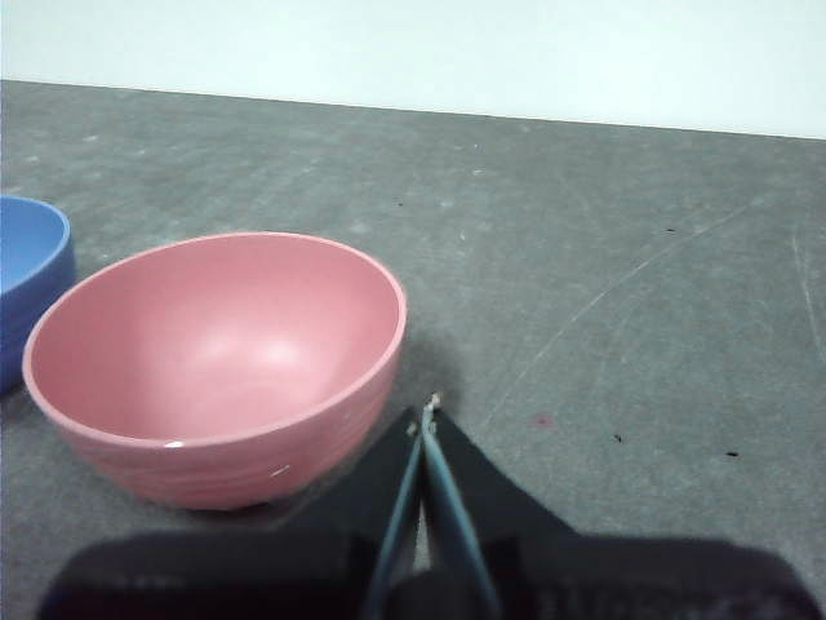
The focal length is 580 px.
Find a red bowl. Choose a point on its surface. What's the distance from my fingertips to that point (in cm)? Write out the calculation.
Where the fingertips would meet: pixel (422, 420), depth ~ 13.4 cm
Red bowl: pixel (218, 359), depth ~ 30.5 cm
Ahead = object depth - fingertip depth = 30.5 - 13.4 = 17.1 cm
Right of the fingertips ~ -10.7 cm
Down from the fingertips ~ 0.1 cm
Straight-line distance = sqrt(ahead**2 + right**2 + down**2) = sqrt(17.1**2 + (-10.7)**2 + 0.1**2) = 20.2 cm
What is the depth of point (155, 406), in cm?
27.9
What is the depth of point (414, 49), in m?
0.721
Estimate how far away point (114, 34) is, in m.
0.780
